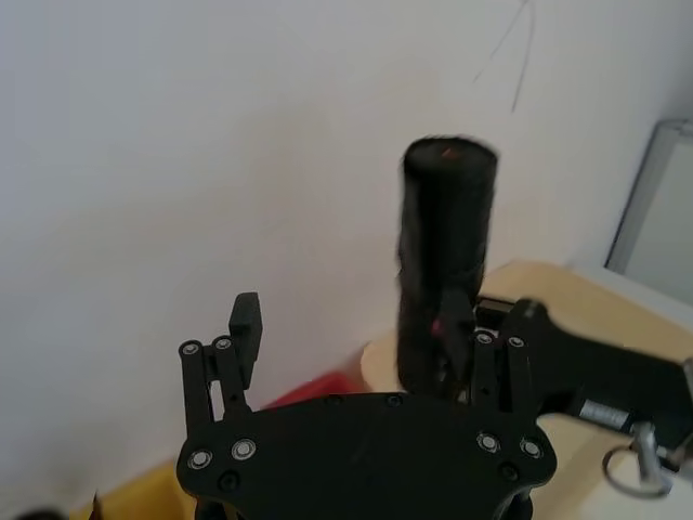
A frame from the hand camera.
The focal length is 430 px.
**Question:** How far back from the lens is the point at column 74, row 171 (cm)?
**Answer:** Estimated at 27.3 cm.

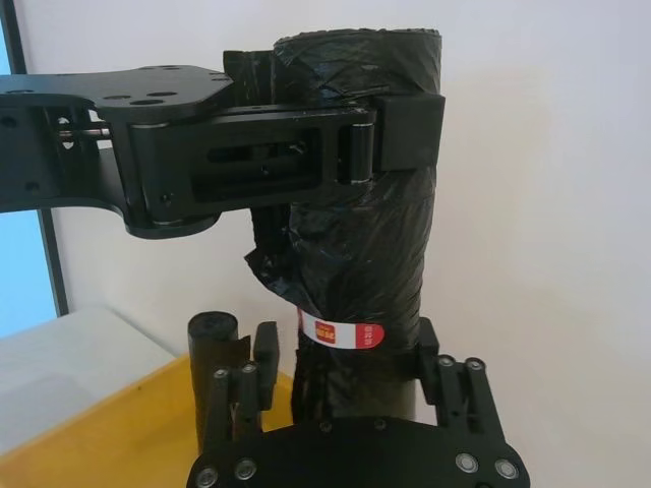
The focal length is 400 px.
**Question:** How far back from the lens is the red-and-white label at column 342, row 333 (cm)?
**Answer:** Estimated at 13.9 cm.

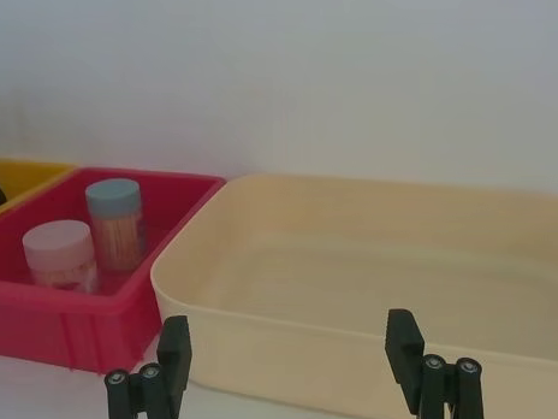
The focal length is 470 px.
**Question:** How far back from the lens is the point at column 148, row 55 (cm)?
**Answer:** Estimated at 50.5 cm.

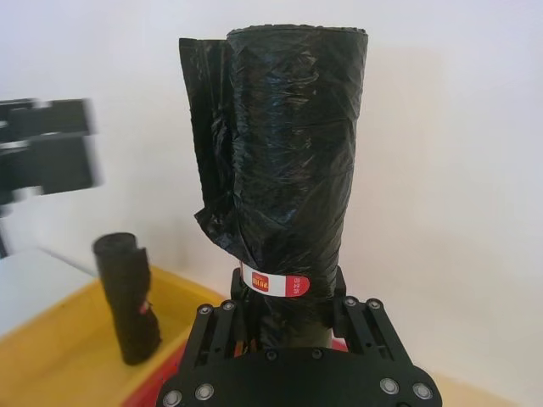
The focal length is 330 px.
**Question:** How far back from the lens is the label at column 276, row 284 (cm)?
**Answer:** Estimated at 13.8 cm.

